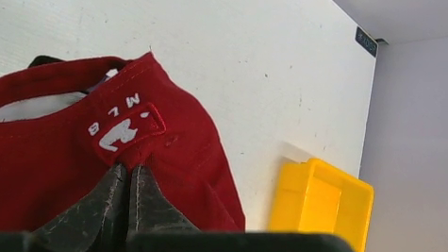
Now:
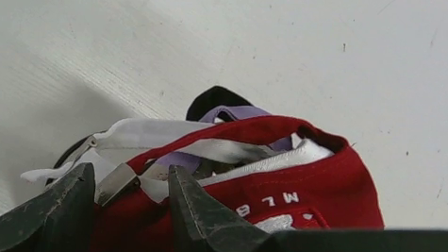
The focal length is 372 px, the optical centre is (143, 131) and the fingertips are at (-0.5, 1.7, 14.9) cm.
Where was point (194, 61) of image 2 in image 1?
[48, 38]
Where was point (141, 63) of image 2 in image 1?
out of view
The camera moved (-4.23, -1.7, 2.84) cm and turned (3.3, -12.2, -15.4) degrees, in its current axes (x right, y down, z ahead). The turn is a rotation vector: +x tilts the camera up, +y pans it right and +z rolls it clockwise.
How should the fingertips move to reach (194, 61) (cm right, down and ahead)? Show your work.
Match in image 1: (48, 38)
Lens distortion: small
Without the rotation = (48, 38) rotated by (-3.3, 12.2, 15.4) degrees = (153, 52)
Shift in x = 153 - 194 = -41 px
Pixels from centre = 153 - 143 = 10 px
Depth = (focal length * move right - pixels from centre * move ahead) / shift = (372 * (-4.23) - 10 * 2.84) / (-41) = (-1573.56 - 28.4) / (-41) = -1601.96 / (-41) = 39.1 cm
Right of the camera = (x - centre x) * depth / focal length = (194 - 143) * 39.1 / 372 = 5.4 cm
Down from the camera = (y - centre y) * depth / focal length = (61 - 131) * 39.1 / 372 = -7.4 cm
From the fingertips = (right, down, depth) - fingertips = (5.4, -7.4, 39.1) - (-0.5, 1.7, 14.9) = (5.9, -9.1, 24.2) cm
Between the fingers? no
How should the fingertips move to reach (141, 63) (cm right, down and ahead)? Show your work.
Match in image 1: out of view, so can't triangulate
Estimated depth ~ 36.9 cm
Right of the camera = (x - centre x) * depth / focal length = (141 - 143) * 36.9 / 372 = -0.2 cm
Down from the camera = (y - centre y) * depth / focal length = (63 - 131) * 36.9 / 372 = -6.7 cm
From the fingertips = (right, down, depth) - fingertips = (-0.2, -6.7, 36.9) - (-0.5, 1.7, 14.9) = (0.3, -8.4, 22.0) cm
Between the fingers? no
